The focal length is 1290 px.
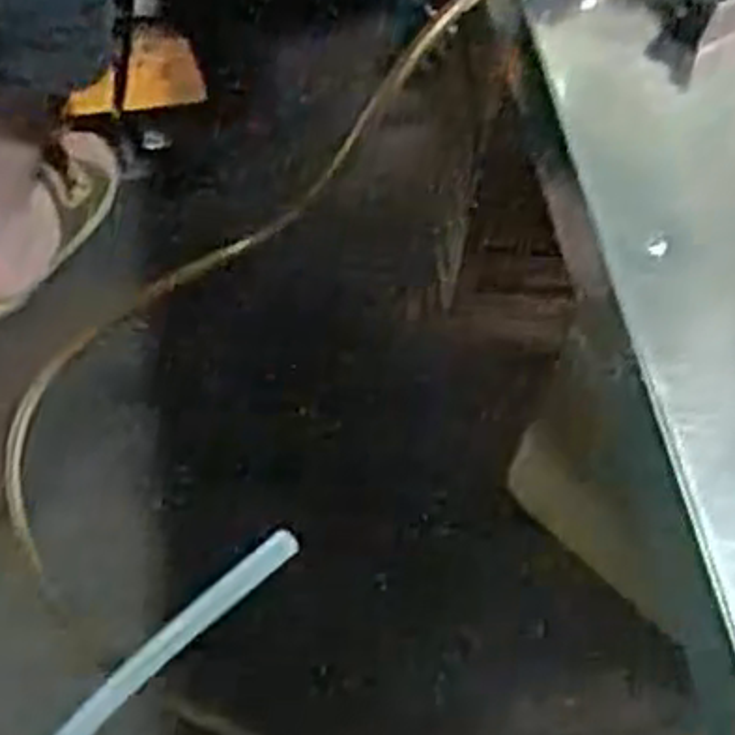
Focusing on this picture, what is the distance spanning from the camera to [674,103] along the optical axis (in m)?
0.622

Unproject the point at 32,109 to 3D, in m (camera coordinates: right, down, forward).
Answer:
(-0.310, -0.240, 1.208)

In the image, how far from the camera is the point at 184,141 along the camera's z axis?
4.897 feet

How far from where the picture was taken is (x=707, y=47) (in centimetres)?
62.4

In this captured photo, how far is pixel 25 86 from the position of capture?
1175 mm

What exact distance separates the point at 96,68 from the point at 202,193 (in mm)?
370

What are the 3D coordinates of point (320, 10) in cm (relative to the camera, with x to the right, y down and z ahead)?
(-5.4, -40.8, 146.3)

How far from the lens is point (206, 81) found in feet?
4.700

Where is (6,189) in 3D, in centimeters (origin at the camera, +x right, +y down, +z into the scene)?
(-35.6, -17.6, 129.5)

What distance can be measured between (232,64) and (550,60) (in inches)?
34.42

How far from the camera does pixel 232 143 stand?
1483 mm

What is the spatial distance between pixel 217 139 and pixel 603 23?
0.873m

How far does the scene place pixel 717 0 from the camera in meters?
0.618

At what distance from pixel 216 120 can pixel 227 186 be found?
88 mm

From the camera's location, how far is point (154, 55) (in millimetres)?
1409

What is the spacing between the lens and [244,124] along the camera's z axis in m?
1.472

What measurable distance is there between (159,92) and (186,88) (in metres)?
0.030

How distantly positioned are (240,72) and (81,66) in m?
0.340
